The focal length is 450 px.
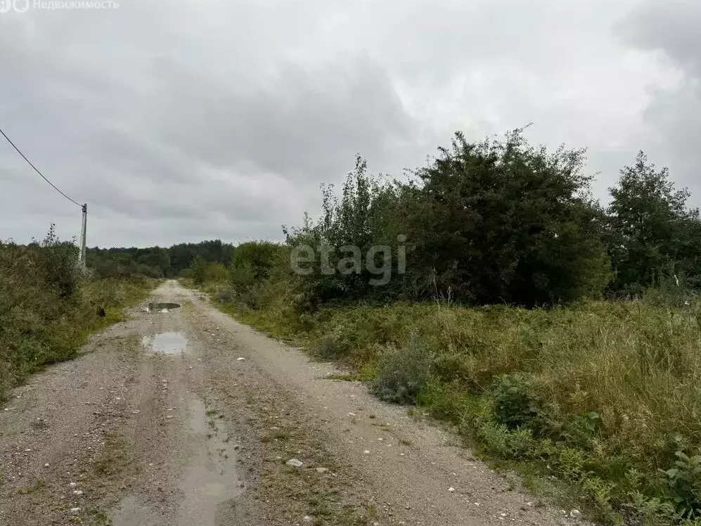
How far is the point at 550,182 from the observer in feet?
44.4

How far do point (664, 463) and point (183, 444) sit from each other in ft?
15.4

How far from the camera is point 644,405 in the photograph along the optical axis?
455 centimetres

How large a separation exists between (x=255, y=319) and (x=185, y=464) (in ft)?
39.9

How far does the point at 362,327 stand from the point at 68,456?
22.0 feet

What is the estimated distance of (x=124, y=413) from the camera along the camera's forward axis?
5751mm

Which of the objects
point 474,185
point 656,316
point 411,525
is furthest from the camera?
point 474,185

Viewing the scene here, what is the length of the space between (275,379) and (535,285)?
9133mm

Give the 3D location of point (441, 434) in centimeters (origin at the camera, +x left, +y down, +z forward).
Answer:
(-111, 209, 546)

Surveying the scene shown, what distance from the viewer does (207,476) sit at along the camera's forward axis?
4109 mm

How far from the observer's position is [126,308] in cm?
1994

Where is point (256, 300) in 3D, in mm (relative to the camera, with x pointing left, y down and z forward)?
(4338, 1736, 20572)

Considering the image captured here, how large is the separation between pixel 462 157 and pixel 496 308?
5.63m

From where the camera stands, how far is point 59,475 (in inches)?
157

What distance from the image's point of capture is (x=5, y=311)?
9221mm

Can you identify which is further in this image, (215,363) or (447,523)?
(215,363)

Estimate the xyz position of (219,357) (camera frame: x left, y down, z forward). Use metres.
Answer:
(2.82, 2.03, 9.57)

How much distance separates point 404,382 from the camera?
272 inches

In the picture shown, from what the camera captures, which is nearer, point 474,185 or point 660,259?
point 474,185

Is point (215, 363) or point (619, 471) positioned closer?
point (619, 471)

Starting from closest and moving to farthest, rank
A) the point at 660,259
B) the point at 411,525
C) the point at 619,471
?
the point at 411,525 < the point at 619,471 < the point at 660,259

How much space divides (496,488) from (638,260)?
31337mm

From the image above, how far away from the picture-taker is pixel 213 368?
8.53 meters
